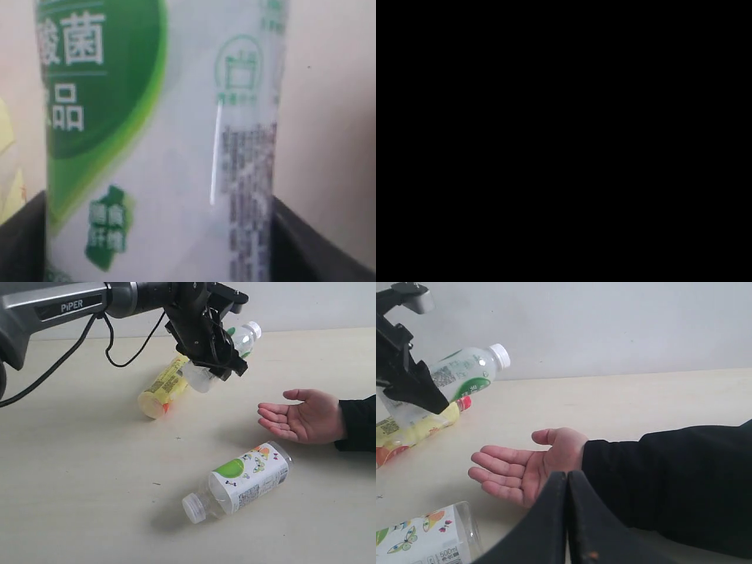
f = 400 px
<question>Need depth of point <373, 134> from the camera.</question>
<answer>about 0.230 m</answer>
<question>How far does the camera sit from point <36, 68>?</question>
<answer>about 0.233 m</answer>
<question>Work out which of point <299, 267> and point <28, 40> is closer to the camera.</question>
<answer>point <299, 267></answer>
<question>Which is nearer in depth, point <363, 180> or point <309, 268>?</question>
<answer>point <309, 268></answer>
<question>Tell me how far into the scene point <333, 86> sits, measured from the camera.</question>
<answer>about 0.231 m</answer>
